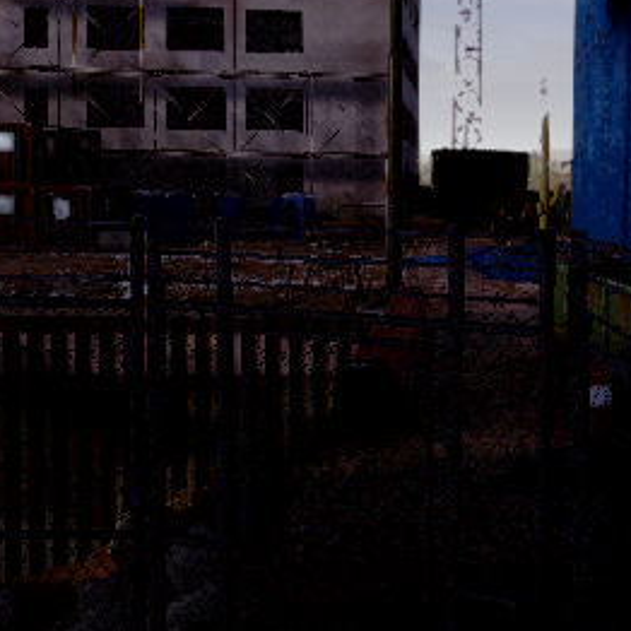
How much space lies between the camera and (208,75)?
40.7 meters

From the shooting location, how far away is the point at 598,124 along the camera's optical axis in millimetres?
23922

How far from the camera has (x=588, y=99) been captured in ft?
84.7

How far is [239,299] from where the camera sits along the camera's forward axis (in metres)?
20.0

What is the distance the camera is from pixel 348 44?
38988mm

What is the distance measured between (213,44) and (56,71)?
36.5 feet

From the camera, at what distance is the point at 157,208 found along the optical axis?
37563 millimetres

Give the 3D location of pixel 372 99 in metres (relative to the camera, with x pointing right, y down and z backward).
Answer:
(2.93, -11.23, -39.22)

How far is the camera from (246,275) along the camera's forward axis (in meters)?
25.2

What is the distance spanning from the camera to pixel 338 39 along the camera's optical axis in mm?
39041

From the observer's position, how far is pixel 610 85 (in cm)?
2169

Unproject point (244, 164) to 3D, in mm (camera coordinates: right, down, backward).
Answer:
(-3448, -7977, -41125)

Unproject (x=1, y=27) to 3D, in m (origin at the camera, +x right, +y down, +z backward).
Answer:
(-15.51, -14.94, -42.36)

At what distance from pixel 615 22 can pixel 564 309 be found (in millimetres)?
12140

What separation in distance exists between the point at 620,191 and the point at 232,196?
22138 mm
